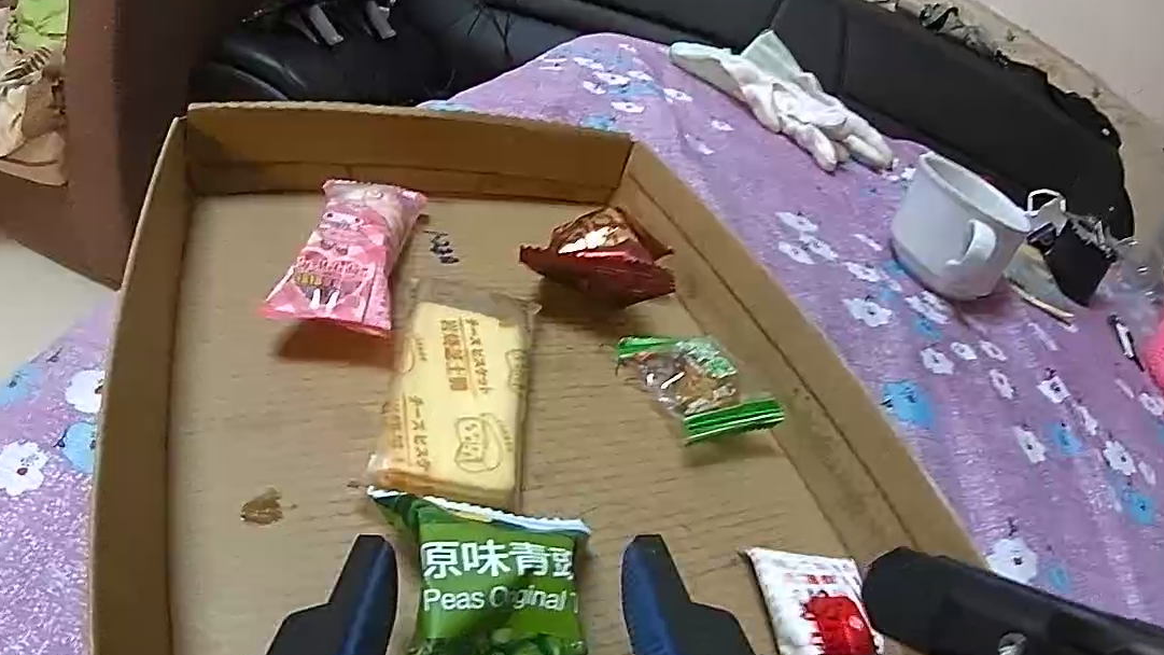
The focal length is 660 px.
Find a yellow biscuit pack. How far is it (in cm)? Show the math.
Position in the image: (457, 399)
Opposite edges: (390, 381), (527, 406)
Size in pixels = √((527 − 390)² + (406 − 381)²) = 139 px
Physical size ≈ 4.0 cm
Depth = focal length × physical size / size in pixels = 660 × 4.0 / 139 = 19.0 cm
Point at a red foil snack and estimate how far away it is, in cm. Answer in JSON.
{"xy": [602, 259], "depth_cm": 22.1}
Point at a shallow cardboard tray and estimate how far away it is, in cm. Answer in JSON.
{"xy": [128, 409], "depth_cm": 13.9}
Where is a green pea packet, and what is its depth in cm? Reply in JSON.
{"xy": [500, 625], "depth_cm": 11.9}
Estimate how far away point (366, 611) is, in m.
0.10
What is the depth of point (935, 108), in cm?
115.8
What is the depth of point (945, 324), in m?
0.32
